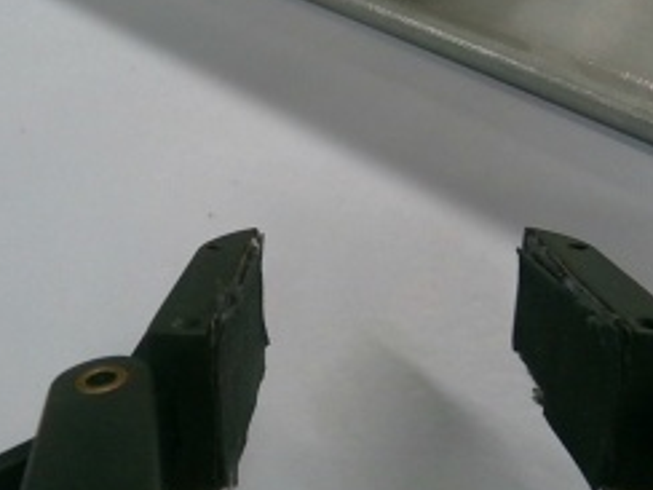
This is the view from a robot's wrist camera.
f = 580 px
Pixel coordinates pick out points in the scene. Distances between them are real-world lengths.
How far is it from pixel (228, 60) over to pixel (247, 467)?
Somewhere around 0.139 m.
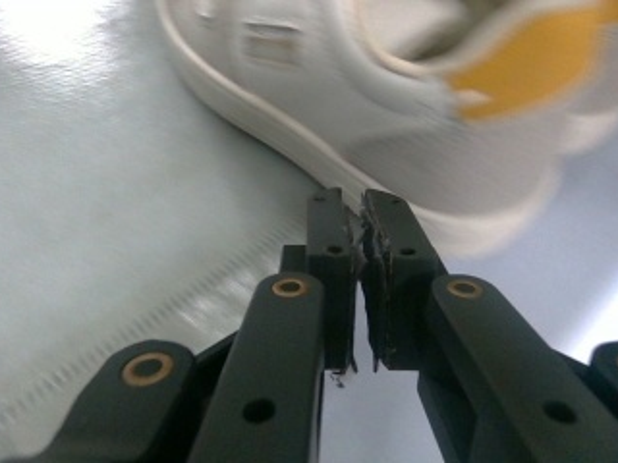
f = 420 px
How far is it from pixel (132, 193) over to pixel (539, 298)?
Somewhere around 0.139 m.
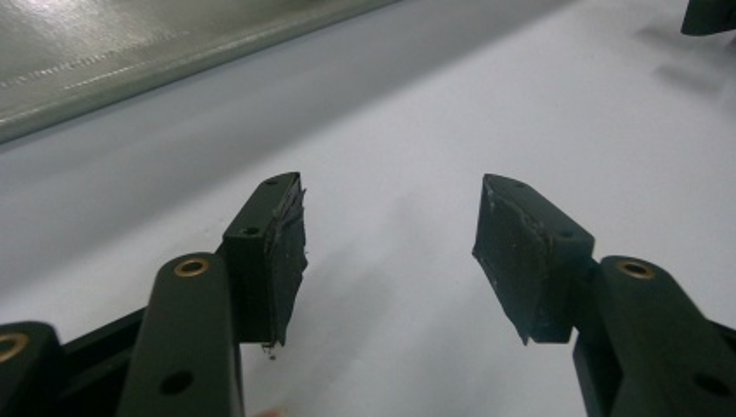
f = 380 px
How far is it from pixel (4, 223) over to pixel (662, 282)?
Somewhere around 0.175 m.
